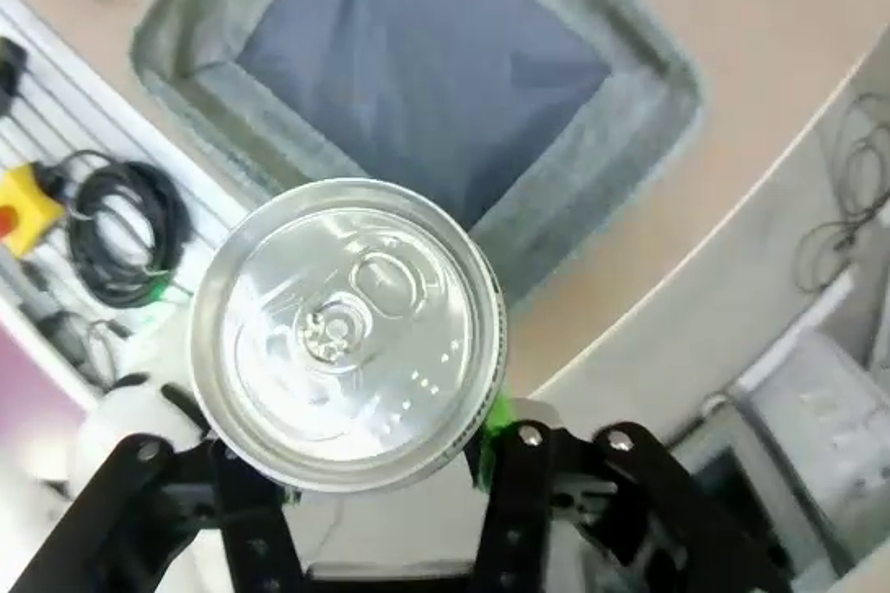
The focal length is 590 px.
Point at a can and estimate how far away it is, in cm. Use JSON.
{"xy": [349, 331], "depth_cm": 10.8}
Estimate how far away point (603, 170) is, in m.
0.36
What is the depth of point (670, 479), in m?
0.09
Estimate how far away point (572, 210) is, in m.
0.36
